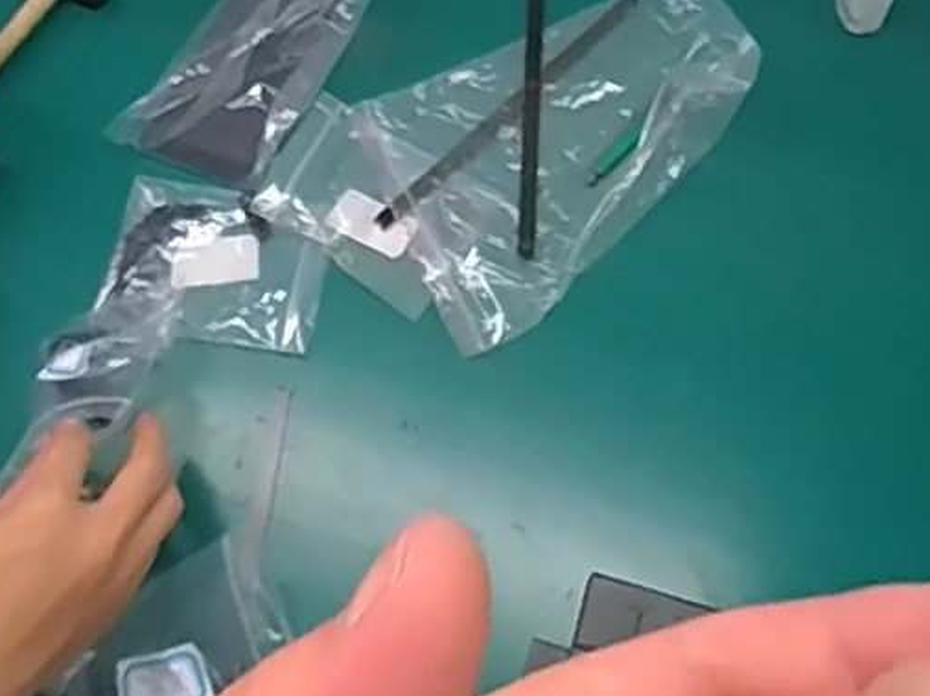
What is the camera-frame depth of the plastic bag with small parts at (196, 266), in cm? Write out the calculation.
Opposite edges: (117, 238), (320, 299)
True size across the view: about 12.1 cm
Apparent size = sqrt((320 - 117)^2 + (299 - 238)^2) = 212 px
Focal length: about 1100 px
Depth = focal length * true size / apparent size = 1100 * 12.1 / 212 = 62.8 cm
